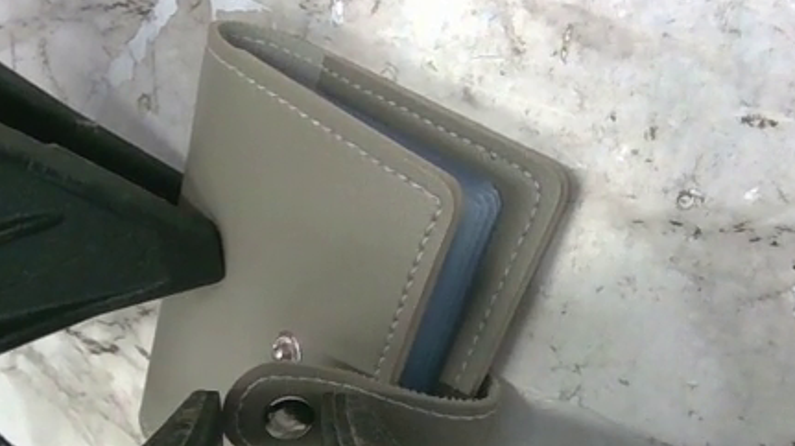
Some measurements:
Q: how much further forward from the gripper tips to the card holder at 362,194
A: Roughly 0.9 inches.
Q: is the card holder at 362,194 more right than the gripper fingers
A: Yes.
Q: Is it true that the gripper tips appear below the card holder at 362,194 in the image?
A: Yes.
